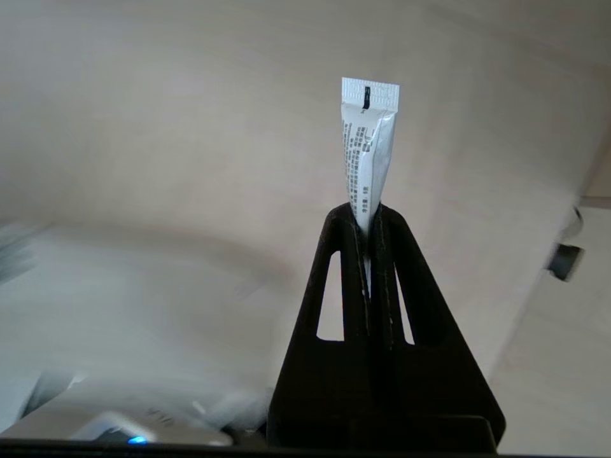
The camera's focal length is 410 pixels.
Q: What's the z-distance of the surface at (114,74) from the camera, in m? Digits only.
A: 0.277
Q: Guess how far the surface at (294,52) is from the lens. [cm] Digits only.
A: 25.1
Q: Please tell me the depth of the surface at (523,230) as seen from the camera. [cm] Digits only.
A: 23.6
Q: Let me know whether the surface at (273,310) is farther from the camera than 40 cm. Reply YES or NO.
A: NO.
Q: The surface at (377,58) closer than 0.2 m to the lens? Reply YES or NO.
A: NO.
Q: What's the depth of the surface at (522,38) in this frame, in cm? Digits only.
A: 22.4
